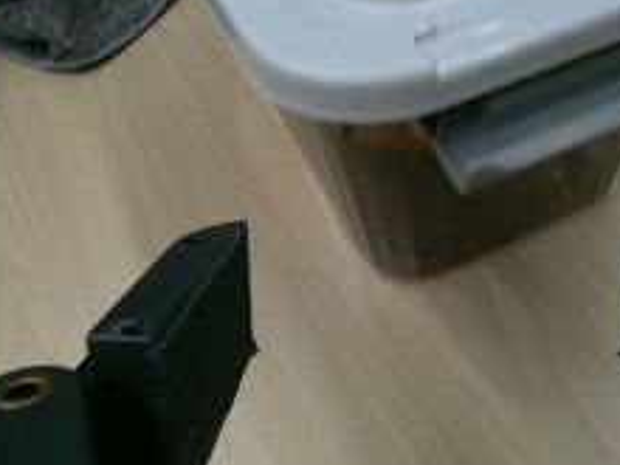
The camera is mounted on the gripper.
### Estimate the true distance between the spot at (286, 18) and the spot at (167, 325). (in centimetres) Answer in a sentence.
The 3D distance between the spot at (286, 18) and the spot at (167, 325) comes to 12.0 cm.

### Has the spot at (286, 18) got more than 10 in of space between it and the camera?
no

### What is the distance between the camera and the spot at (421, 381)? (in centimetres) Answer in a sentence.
From the viewpoint of this photo, the spot at (421, 381) is 23.7 cm away.

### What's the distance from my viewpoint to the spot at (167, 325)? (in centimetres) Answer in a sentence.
The estimated depth of the spot at (167, 325) from the camera is 7.3 cm.

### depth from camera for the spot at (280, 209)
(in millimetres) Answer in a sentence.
The depth of the spot at (280, 209) is 305 mm.

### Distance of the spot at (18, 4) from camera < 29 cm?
no

